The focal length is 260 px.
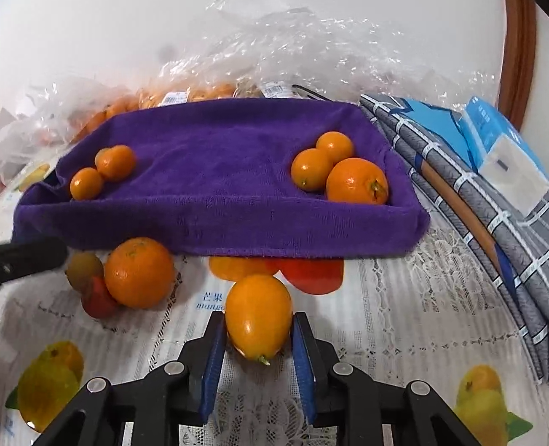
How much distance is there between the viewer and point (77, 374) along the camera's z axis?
9.4 centimetres

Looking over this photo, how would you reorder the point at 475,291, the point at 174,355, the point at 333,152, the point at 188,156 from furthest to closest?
the point at 188,156
the point at 333,152
the point at 475,291
the point at 174,355

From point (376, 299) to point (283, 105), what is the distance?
0.241 meters

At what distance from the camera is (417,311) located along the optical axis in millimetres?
128

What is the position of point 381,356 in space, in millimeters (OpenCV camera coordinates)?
(56, 65, 111)

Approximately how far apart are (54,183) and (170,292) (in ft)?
0.635

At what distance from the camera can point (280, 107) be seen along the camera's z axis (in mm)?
288

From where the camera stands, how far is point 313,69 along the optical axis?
0.352 meters

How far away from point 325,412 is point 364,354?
0.061 m

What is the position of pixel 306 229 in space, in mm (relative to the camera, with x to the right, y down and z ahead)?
(18, 3, 144)

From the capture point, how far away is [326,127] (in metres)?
0.259

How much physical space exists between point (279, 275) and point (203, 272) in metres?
0.046

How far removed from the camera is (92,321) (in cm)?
12.1

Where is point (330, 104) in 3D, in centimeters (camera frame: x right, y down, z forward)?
(6.6, -14.0, 27.9)

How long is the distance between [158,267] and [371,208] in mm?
119

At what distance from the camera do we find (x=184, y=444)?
0.255 feet

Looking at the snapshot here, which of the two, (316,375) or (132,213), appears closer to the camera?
(316,375)

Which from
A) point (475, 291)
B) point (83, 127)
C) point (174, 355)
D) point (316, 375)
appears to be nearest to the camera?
point (316, 375)

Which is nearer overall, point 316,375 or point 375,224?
point 316,375

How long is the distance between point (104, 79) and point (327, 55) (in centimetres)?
44.2

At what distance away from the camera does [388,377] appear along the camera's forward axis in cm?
10.2

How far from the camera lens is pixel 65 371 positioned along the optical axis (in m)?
0.094
